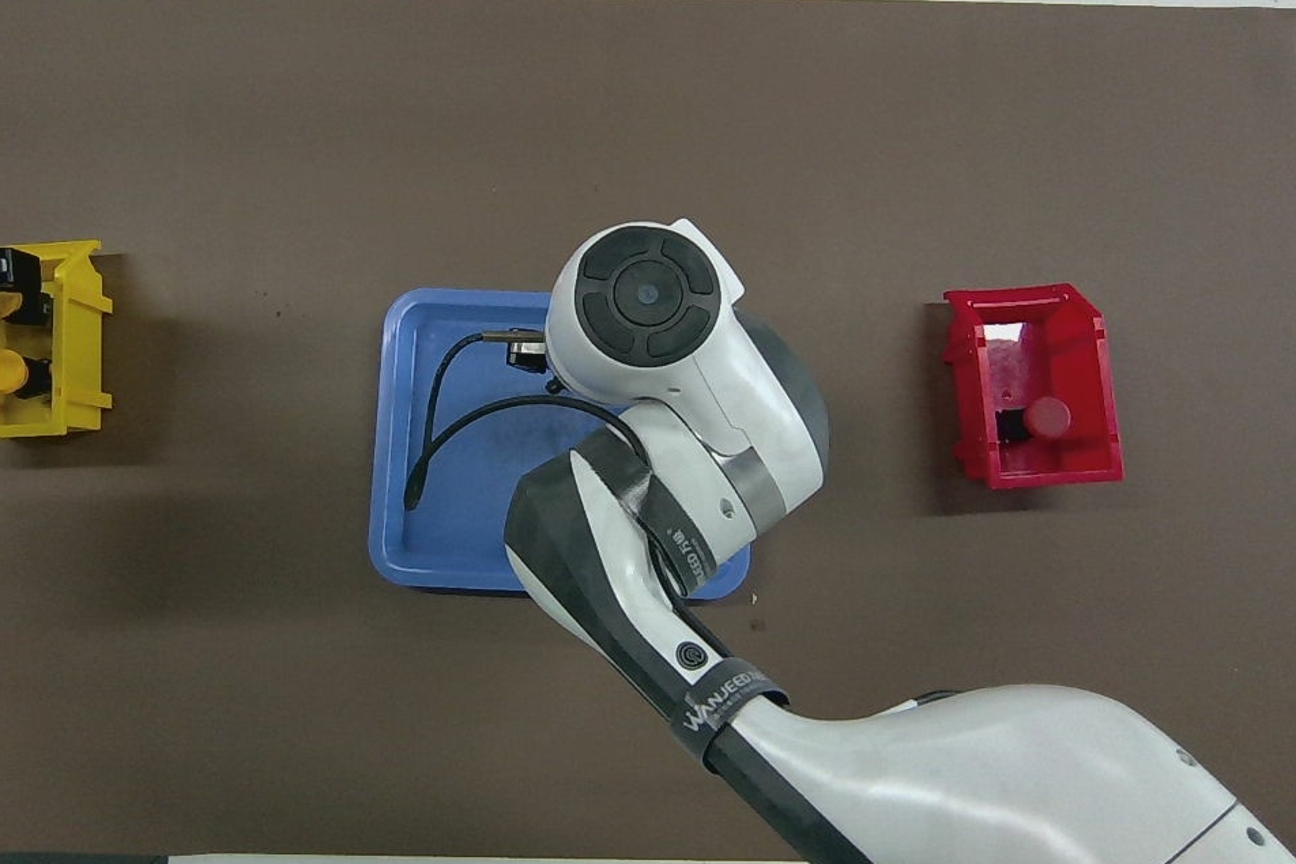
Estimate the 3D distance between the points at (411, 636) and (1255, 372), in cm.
80.5
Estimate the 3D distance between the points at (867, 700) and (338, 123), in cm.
72.1
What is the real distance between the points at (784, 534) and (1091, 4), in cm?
59.1
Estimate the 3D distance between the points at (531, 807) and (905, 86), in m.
0.747
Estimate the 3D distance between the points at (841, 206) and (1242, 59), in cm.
40.7
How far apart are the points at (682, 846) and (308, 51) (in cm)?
80.6
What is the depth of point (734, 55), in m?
0.893
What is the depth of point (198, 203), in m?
0.878
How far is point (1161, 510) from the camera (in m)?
0.844
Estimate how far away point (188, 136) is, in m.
0.882
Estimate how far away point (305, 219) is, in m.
0.880
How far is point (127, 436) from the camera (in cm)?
84.8
